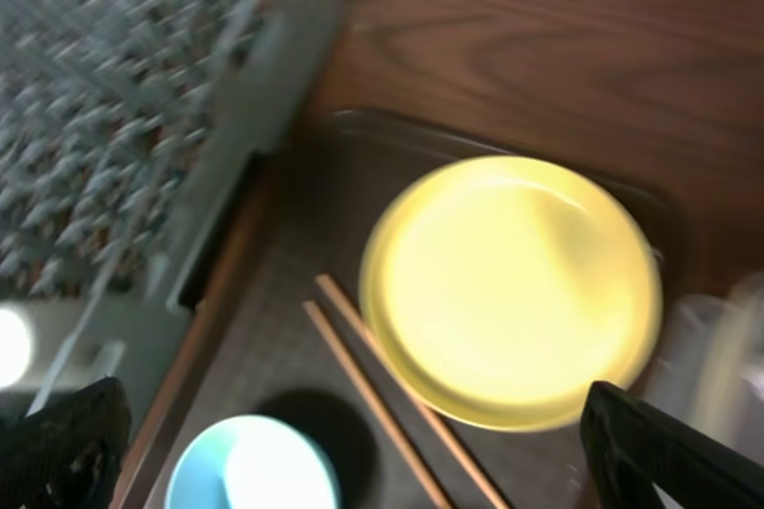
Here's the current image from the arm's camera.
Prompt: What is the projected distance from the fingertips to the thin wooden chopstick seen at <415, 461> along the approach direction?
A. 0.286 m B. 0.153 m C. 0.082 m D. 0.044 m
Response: B.

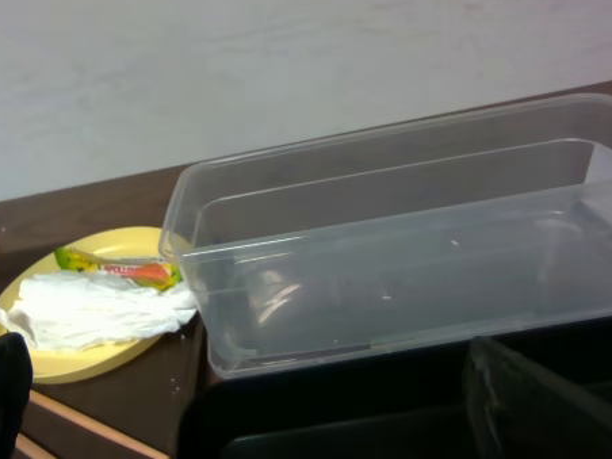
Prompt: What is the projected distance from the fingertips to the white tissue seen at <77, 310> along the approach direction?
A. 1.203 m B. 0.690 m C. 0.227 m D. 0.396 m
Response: C.

